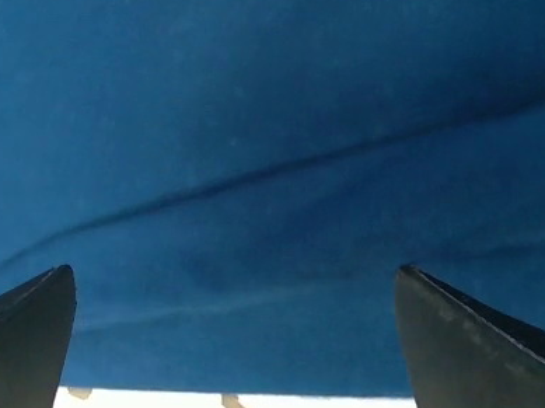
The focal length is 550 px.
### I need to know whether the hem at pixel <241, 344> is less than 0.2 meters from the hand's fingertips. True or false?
true

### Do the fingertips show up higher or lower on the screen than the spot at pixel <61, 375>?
higher

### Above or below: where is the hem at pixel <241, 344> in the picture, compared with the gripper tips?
below

